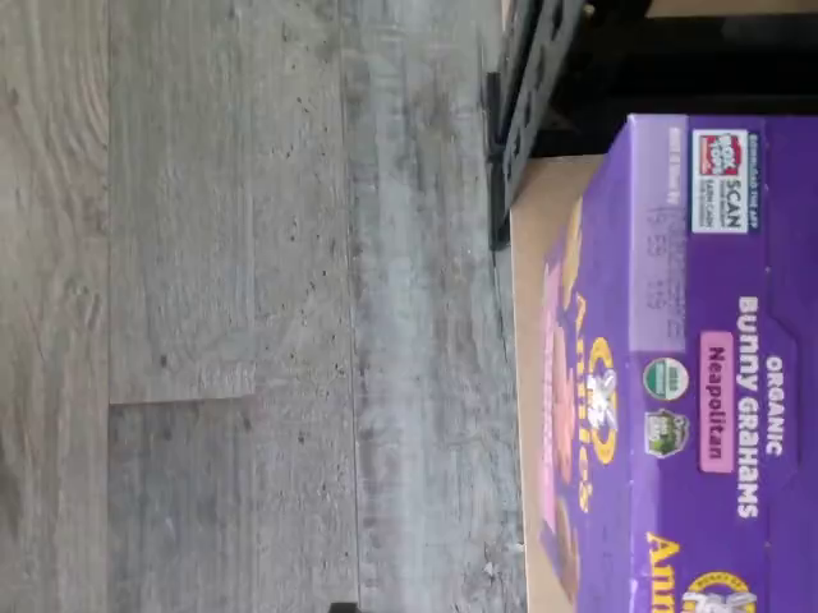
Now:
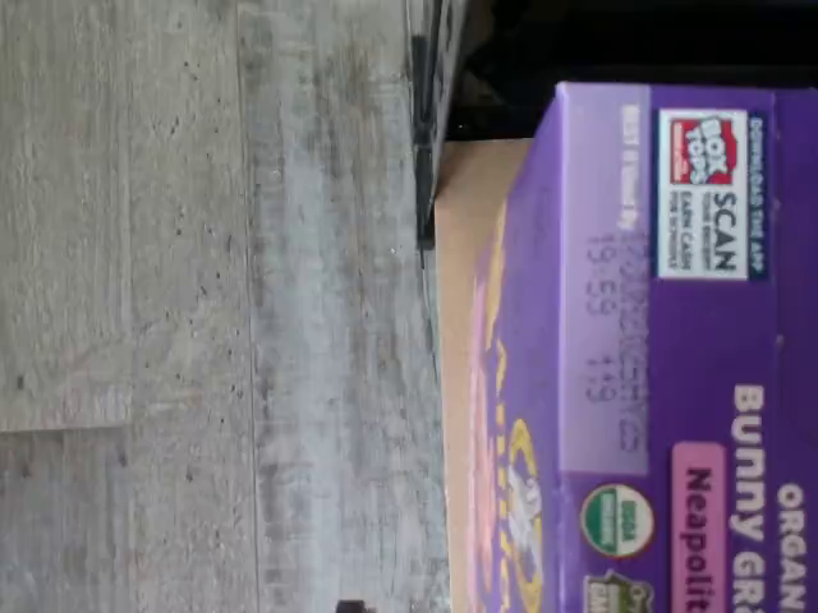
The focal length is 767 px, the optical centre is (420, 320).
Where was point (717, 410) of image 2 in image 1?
[728, 311]
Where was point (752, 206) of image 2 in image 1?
[750, 188]
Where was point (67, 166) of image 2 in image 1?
[202, 184]
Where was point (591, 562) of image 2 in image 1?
[649, 404]
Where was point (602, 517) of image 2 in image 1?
[657, 377]
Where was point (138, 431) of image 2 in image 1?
[260, 401]
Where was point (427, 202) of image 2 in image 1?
[501, 209]
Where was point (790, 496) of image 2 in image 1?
[774, 364]
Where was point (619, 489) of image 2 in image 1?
[667, 360]
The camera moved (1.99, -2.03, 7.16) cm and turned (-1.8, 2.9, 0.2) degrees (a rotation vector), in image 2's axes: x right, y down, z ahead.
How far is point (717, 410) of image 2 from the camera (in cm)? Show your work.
Match in image 1: (728, 311)
Lens distortion: small
Without the rotation = (728, 311) rotated by (1.8, -2.9, -0.2) degrees = (684, 286)
Parallax in y = 286 - 410 = -124 px
Pixels from centre = 286 - 320 = -34 px
Depth = (focal length * move down - pixels from centre * move ahead) / parallax = (767 * (-2.03) - (-34) * 7.16) / (-124) = (-1557.01 - (-243.44)) / (-124) = -1313.57 / (-124) = 10.6 cm
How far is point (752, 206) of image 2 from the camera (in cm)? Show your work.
Match in image 1: (750, 188)
Lens distortion: small
Without the rotation = (750, 188) rotated by (1.8, -2.9, -0.2) degrees = (706, 165)
Parallax in x = 706 - 752 = -46 px
Pixels from centre = 706 - 420 = 286 px
Depth = (focal length * move right - pixels from centre * move ahead) / parallax = (767 * 1.99 - 286 * 7.16) / (-46) = (1526.33 - 2047.76) / (-46) = -521.43 / (-46) = 11.3 cm
